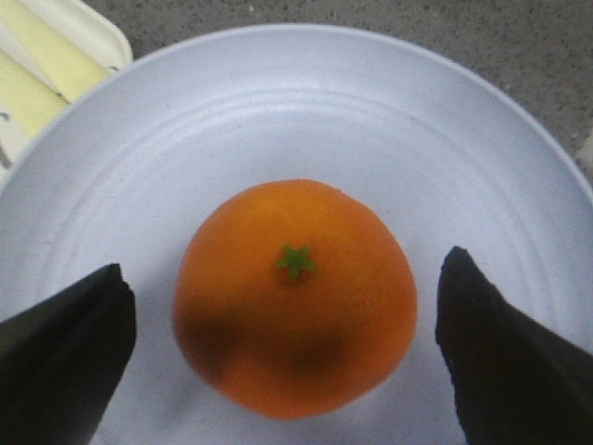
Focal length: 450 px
> Which one's further back, the spot at pixel (x=404, y=221) or the spot at pixel (x=278, y=264)?
The spot at pixel (x=404, y=221)
> What distance is the spot at pixel (x=321, y=139) from the camera at?
7.8 inches
> the spot at pixel (x=509, y=286) further than 10 inches from cam
(Y/N)
N
> Is the distance from the camera to the spot at pixel (x=210, y=156) greater than the distance to the spot at pixel (x=372, y=418)? (Y/N)
Y
> How far back from the lens is the spot at pixel (x=348, y=182)?
7.6 inches
> Distance, the spot at pixel (x=372, y=418) to the spot at pixel (x=278, y=264)?
3.1 inches
